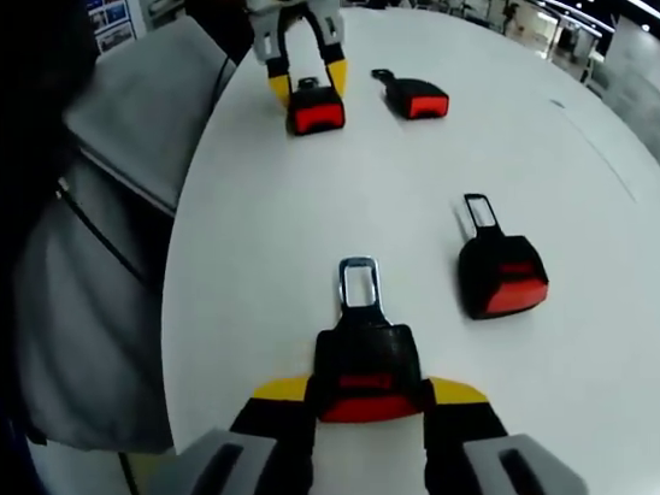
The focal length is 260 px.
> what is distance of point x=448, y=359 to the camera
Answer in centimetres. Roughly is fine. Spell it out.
Twelve centimetres.
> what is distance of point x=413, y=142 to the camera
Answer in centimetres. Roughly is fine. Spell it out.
Twenty-two centimetres.
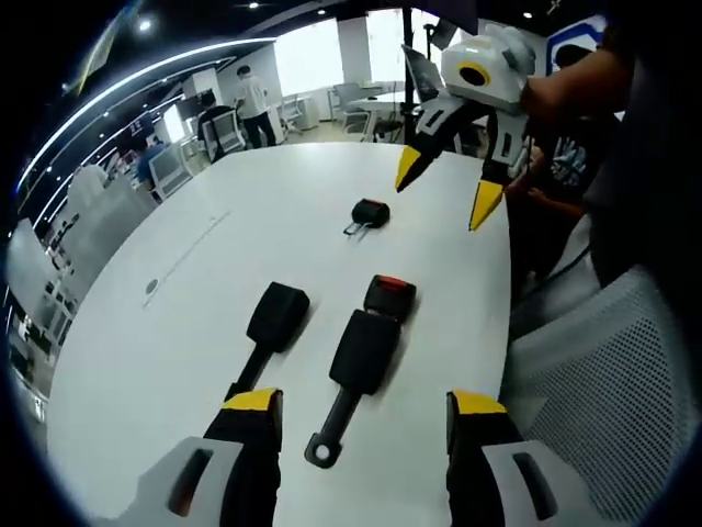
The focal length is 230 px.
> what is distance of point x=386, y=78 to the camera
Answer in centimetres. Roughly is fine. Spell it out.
Two hundred ninety centimetres.
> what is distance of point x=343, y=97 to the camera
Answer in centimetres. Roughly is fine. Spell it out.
Two hundred fifty-six centimetres.
